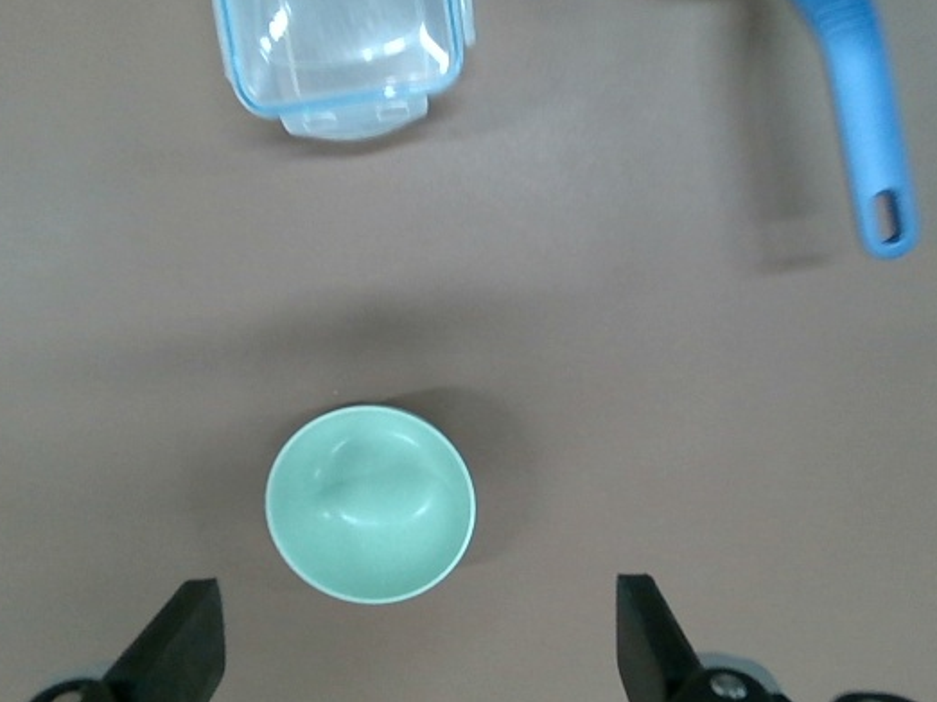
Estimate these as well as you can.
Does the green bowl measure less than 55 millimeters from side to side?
Nope.
